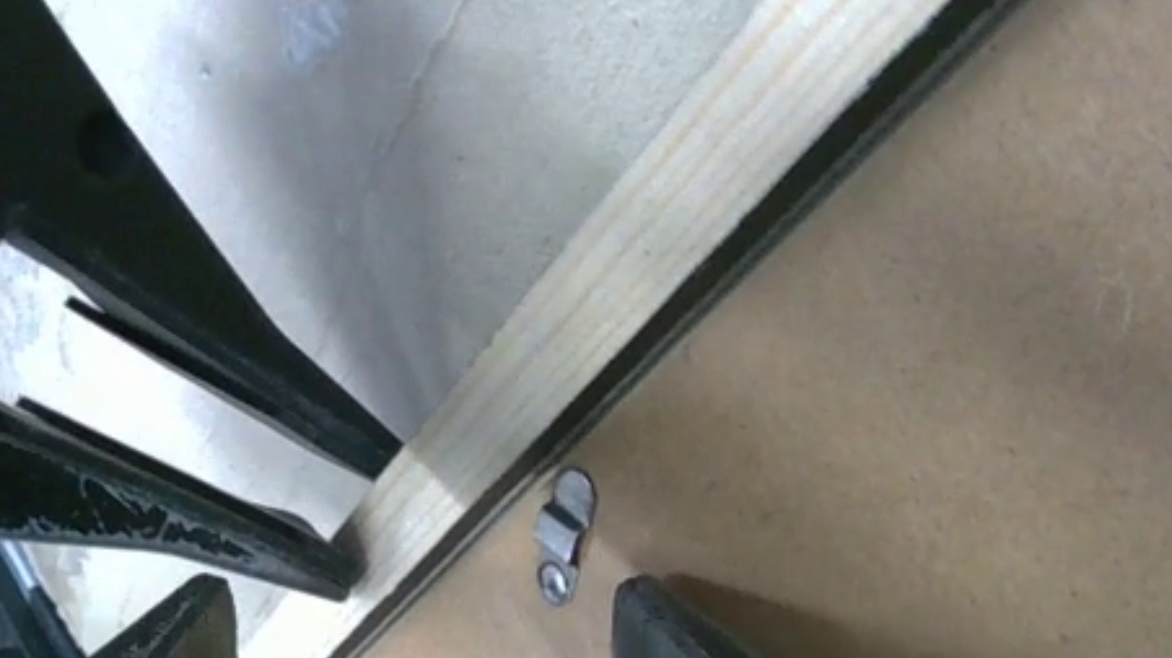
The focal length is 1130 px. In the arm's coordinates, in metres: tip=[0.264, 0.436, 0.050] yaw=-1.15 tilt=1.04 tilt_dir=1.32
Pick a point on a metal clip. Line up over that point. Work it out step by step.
Metal clip: at (571, 514)
Going straight down, the gripper lands at: (561, 554)
Offset right in the picture ~ 0.002 m
Offset up in the picture ~ 0.007 m
Picture right, in the arm's axes = (cos(yaw), sin(yaw)) = (cos(-1.15), sin(-1.15)) = (0.408, -0.913)
Picture up, in the arm's axes = (-sin(yaw), cos(yaw)) = (0.913, 0.408)
Move = offset right * picture right + offset up * picture up = 0.002 * (0.408, -0.913) + 0.007 * (0.913, 0.408) = (0.007, 0.001) m
Goal = tip + move = (0.264, 0.436) + (0.007, 0.001) = (0.271, 0.437) m
Distance to move = sqrt(0.007**2 + 0.001**2) = 0.007 m
Already lined up (within 0.02 m)? 0.007 < 0.02, so yes
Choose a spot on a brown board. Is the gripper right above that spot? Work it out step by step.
Brown board: at (1059, 457)
Going straight down, the gripper lands at: (561, 554)
Offset right in the picture ~ 0.064 m
Offset up in the picture ~ 0.030 m
Picture right, in the arm's axes = (cos(yaw), sin(yaw)) = (cos(-1.15), sin(-1.15)) = (0.408, -0.913)
Picture up, in the arm's axes = (-sin(yaw), cos(yaw)) = (0.913, 0.408)
Move = offset right * picture right + offset up * picture up = 0.064 * (0.408, -0.913) + 0.030 * (0.913, 0.408) = (0.054, -0.046) m
Goal = tip + move = (0.264, 0.436) + (0.054, -0.046) = (0.318, 0.390) m
Distance to move = sqrt(0.054**2 + (-0.046)**2) = 0.071 m
Lined up (within 0.02 m)? 0.071 >= 0.02, so no
